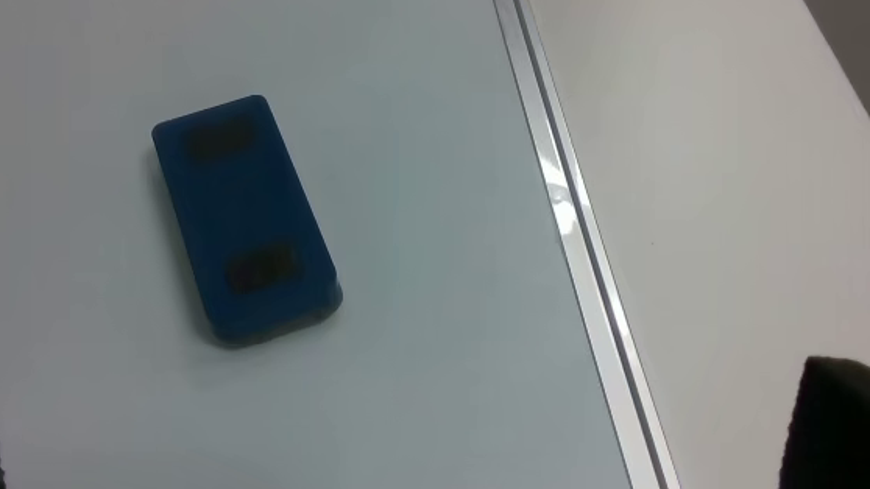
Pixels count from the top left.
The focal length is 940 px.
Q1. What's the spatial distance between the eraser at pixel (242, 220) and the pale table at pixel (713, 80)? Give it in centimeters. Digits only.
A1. 24.4

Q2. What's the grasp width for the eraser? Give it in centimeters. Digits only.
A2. 5.5

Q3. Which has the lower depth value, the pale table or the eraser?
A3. eraser

